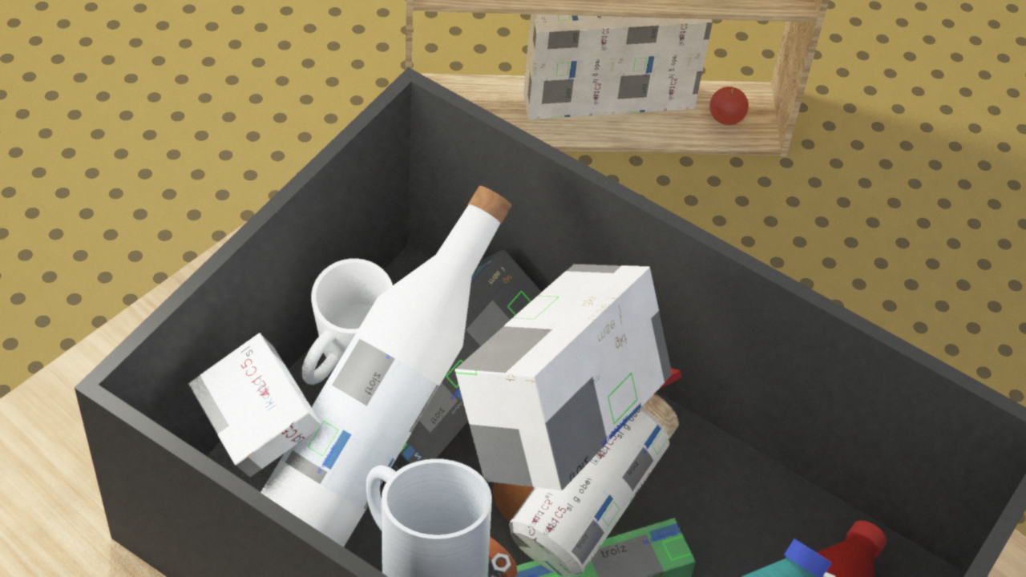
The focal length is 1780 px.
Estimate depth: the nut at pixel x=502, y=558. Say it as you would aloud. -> One hundred thirty-four centimetres
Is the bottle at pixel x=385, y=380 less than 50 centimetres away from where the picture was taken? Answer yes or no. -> No
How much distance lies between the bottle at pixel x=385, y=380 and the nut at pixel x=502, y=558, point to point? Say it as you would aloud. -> Sixteen centimetres
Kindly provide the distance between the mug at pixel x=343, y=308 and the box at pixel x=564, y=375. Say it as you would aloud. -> Thirty-three centimetres
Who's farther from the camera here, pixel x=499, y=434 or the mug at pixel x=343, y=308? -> The mug at pixel x=343, y=308
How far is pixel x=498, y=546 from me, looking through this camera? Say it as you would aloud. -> One hundred thirty-five centimetres
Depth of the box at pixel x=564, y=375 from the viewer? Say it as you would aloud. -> One hundred twenty-three centimetres
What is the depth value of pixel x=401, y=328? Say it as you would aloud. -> One hundred thirty-five centimetres
